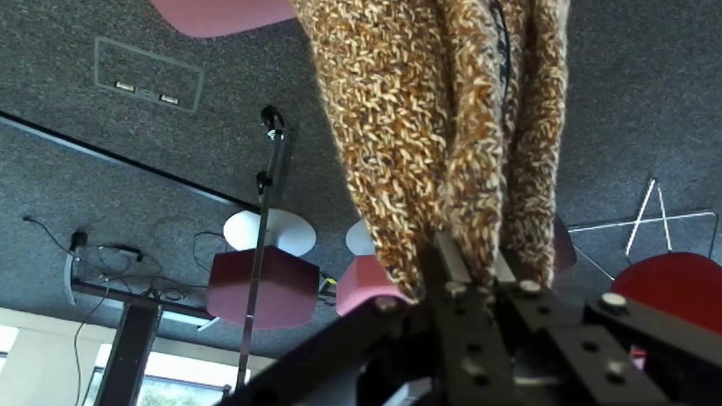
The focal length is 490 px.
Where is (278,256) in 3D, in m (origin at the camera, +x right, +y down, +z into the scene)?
(-0.352, 0.230, 2.098)

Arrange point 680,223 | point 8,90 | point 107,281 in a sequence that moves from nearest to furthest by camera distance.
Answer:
point 8,90
point 680,223
point 107,281

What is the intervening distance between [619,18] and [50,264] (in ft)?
9.35

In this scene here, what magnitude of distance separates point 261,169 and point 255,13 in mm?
1097

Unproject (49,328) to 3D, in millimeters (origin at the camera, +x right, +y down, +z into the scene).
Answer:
(-2046, 824, 3243)

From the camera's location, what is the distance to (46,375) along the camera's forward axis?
3.14 meters

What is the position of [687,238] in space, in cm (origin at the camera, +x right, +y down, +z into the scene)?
(165.8, 18.2, 246.6)

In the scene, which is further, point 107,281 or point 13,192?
point 107,281

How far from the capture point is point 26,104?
177.7cm

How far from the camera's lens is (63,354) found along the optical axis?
126.70 inches

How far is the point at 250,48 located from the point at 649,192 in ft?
5.93

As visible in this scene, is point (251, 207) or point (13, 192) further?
point (13, 192)

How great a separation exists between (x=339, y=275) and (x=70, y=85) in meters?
1.59

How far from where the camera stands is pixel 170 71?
166.9 cm

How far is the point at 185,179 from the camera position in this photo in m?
2.10

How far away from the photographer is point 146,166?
1.84 metres

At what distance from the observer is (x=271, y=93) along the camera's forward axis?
1743 millimetres

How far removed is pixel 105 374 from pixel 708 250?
322.4cm

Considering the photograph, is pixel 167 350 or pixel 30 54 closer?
pixel 30 54

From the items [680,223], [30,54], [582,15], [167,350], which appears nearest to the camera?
[582,15]

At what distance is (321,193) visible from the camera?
218.9 centimetres

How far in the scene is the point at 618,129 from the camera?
188.1cm

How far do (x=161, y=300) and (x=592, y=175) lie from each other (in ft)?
7.86
